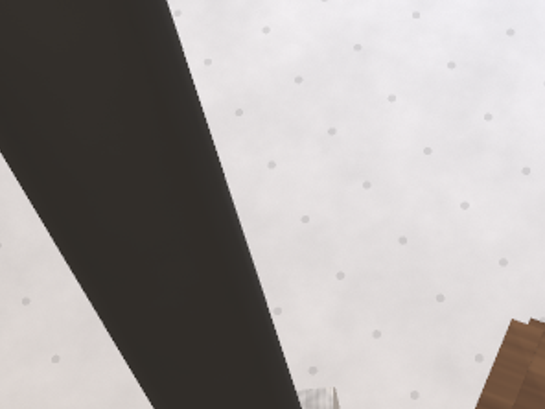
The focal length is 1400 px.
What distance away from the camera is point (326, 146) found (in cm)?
100.7

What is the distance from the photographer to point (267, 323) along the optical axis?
549 mm

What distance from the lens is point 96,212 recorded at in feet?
1.346

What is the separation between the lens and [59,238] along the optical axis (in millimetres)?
438
